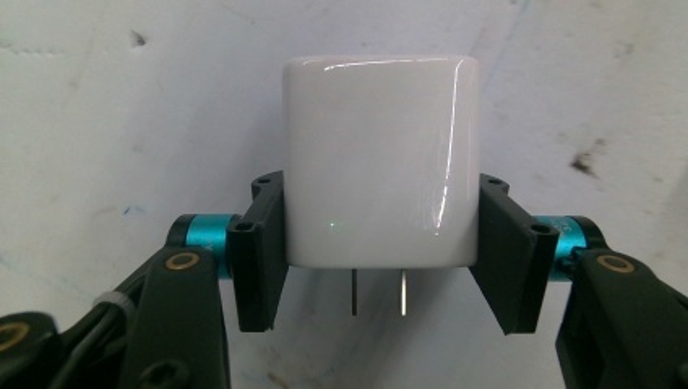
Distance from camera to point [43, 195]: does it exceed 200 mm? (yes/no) no
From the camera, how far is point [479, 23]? 115 mm
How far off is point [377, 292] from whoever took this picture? 120 mm
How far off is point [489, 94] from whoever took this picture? 116 mm
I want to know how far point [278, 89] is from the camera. 119 mm
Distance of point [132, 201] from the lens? 122 mm
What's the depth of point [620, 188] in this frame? 116 mm
